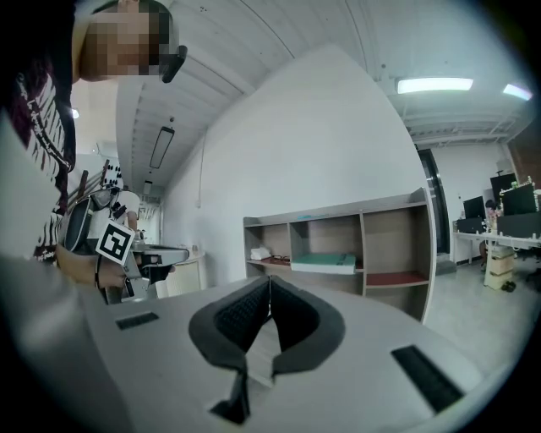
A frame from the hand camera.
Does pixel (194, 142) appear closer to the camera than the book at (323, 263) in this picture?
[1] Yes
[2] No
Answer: 2
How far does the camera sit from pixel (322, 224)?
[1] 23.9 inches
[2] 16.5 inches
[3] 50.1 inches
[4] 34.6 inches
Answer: 1
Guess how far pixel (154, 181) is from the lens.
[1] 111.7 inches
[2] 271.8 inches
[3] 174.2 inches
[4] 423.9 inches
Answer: 1
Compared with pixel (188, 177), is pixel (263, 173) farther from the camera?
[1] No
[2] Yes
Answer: 1
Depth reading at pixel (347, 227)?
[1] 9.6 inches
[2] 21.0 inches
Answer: 2
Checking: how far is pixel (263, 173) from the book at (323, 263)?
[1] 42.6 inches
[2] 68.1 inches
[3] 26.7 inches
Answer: 3
